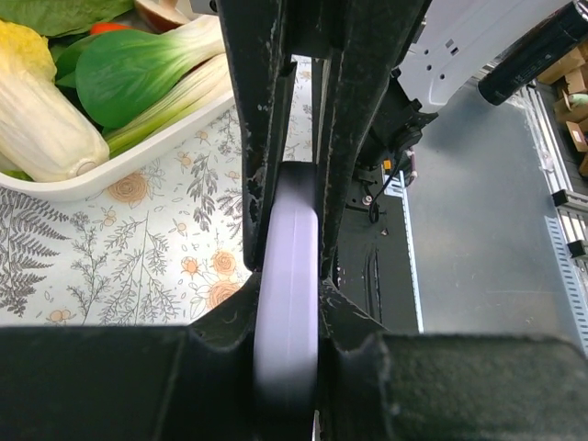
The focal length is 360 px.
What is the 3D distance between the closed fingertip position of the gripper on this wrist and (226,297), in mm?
275

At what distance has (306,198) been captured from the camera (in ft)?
0.306

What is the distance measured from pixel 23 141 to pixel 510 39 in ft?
1.526

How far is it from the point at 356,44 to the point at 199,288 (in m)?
0.362

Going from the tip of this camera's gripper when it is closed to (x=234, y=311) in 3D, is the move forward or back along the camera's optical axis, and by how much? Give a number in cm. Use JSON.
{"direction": "back", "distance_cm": 5.8}

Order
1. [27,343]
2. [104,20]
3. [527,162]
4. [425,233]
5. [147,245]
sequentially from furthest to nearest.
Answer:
1. [527,162]
2. [425,233]
3. [104,20]
4. [147,245]
5. [27,343]

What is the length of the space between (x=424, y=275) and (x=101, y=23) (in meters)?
0.544

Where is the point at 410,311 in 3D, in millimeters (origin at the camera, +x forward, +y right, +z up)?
(488, 157, -120)

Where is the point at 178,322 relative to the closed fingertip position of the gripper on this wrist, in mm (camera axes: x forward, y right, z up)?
(226, -121, -85)

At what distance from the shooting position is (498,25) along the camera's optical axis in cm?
34.7

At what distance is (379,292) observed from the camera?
0.482 metres

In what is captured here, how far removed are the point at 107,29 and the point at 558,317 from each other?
794mm

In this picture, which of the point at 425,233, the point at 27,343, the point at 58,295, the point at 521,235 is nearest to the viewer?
the point at 27,343

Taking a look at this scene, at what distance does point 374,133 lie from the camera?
1.605 ft

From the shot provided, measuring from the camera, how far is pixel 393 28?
7.2 centimetres

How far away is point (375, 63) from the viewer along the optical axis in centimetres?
7.6

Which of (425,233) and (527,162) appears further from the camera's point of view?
(527,162)

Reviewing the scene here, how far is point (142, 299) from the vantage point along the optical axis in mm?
372

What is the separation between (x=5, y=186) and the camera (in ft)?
0.961

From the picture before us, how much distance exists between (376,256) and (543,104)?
70.8 cm

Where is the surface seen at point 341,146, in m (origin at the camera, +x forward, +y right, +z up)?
(0.085, 0.011, 0.018)

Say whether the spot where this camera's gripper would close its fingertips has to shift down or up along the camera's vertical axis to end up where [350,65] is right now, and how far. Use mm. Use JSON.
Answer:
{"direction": "up", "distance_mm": 53}

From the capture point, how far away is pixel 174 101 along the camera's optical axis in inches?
17.02

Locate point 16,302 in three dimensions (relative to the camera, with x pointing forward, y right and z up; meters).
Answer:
(0.330, -0.260, -0.073)

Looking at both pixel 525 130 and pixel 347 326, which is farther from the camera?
pixel 525 130

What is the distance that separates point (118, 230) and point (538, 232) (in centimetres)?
71.0

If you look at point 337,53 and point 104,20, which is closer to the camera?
point 337,53
